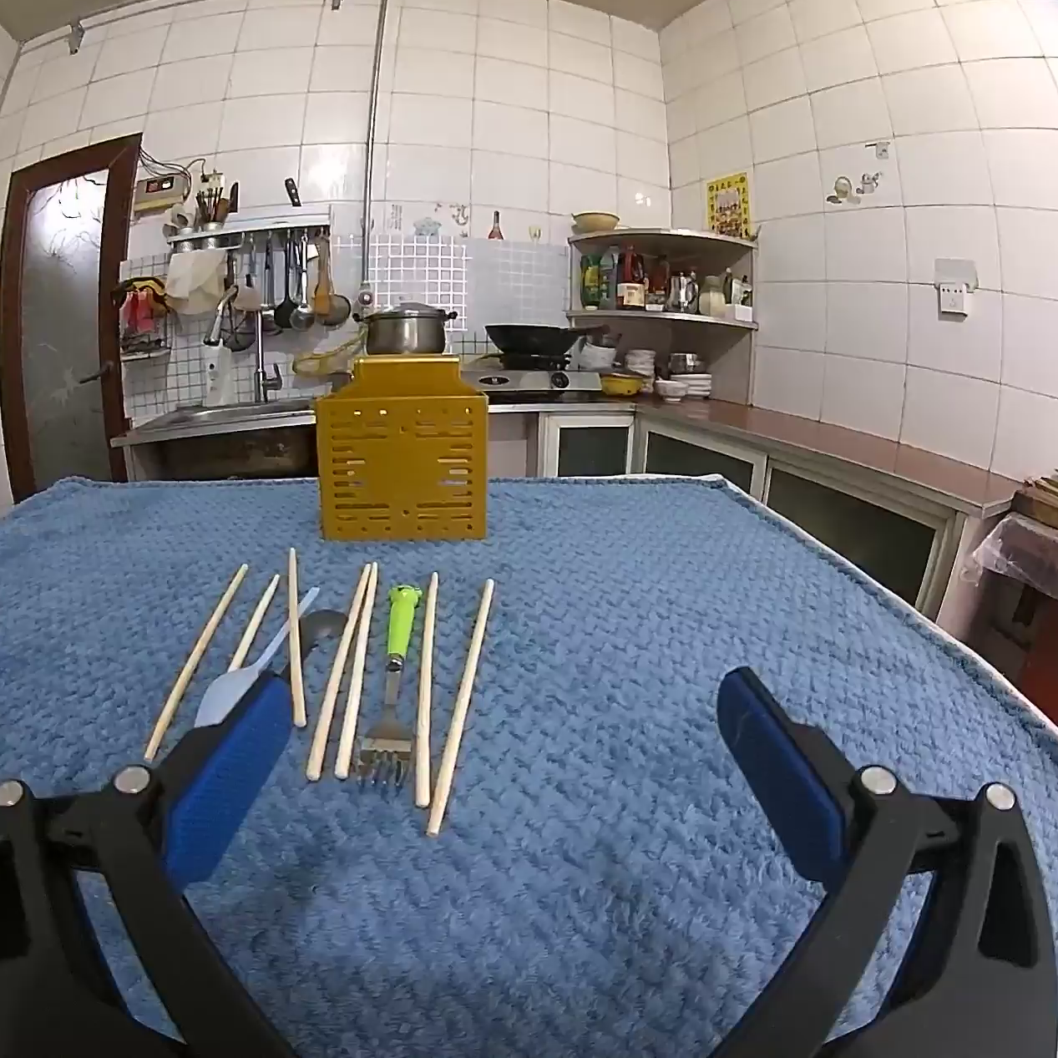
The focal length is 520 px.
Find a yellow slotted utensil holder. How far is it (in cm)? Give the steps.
Position in the image: (401, 441)
Edges: (318, 449), (486, 446)
Span in pixels = sqrt((486 - 318)^2 + (449 - 446)^2) = 168 px
Physical span ≈ 14.8 cm
Depth = focal length * physical span / span in pixels = 520 * 14.8 / 168 = 45.8 cm
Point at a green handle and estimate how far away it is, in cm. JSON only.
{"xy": [406, 599], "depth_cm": 33.9}
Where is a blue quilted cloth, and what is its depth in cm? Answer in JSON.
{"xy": [605, 893], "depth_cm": 14.7}
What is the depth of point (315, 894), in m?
0.140
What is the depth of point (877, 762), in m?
0.191
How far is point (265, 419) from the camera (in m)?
1.179
